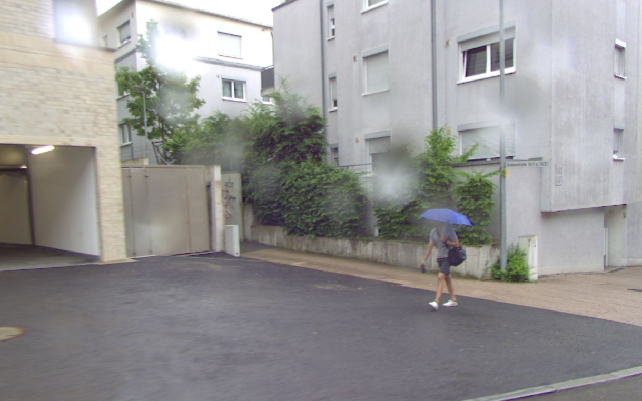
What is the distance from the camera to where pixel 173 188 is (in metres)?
16.0

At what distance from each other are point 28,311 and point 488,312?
24.1 feet

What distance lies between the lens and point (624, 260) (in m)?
20.4

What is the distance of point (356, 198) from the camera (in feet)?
54.2

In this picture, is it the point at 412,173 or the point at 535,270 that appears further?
the point at 412,173

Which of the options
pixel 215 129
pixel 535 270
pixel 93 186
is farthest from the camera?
pixel 215 129

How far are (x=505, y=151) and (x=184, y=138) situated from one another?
1356 centimetres

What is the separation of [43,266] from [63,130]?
2.88m

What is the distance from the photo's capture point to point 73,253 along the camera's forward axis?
42.8 ft

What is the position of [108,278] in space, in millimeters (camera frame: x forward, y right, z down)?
(9623, -4050, 1427)

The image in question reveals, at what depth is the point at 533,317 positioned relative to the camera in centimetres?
901

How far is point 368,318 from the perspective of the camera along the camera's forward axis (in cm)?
801

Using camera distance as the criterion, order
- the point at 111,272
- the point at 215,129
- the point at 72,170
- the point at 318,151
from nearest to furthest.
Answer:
the point at 111,272, the point at 72,170, the point at 318,151, the point at 215,129

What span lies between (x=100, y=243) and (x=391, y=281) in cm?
689

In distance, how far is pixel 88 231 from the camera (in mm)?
12368

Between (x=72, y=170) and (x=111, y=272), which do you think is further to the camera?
(x=72, y=170)

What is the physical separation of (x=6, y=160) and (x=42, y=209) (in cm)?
175

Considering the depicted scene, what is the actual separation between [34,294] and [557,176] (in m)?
13.7

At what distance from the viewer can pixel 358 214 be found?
16.4 meters

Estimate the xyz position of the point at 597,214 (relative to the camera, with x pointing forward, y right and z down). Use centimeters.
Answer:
(1836, 931, 49)

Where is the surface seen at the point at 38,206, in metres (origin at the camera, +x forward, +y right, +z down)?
(14.78, -8.26, 0.15)

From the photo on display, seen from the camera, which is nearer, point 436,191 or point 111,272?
point 111,272

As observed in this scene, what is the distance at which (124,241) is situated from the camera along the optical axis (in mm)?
14825
